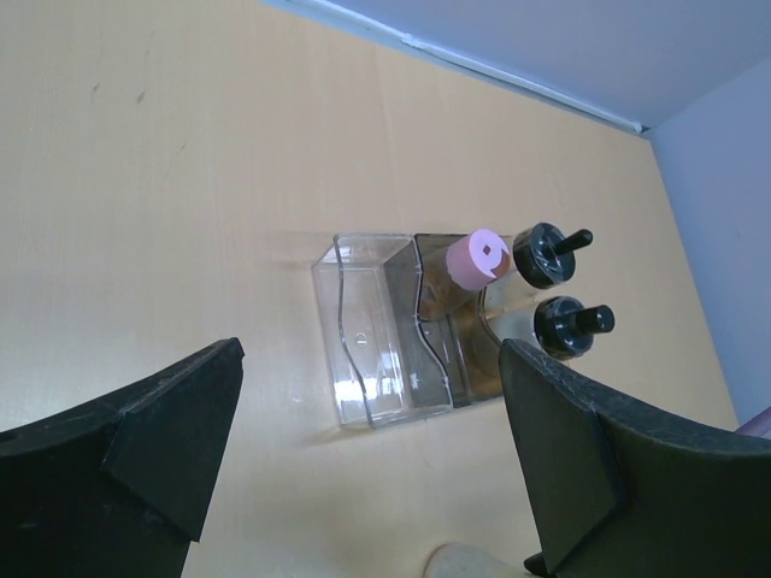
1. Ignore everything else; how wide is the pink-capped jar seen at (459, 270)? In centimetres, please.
5.1 centimetres
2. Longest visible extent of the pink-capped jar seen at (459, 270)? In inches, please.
3.7 inches
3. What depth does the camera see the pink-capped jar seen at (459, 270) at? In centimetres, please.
41.1 centimetres
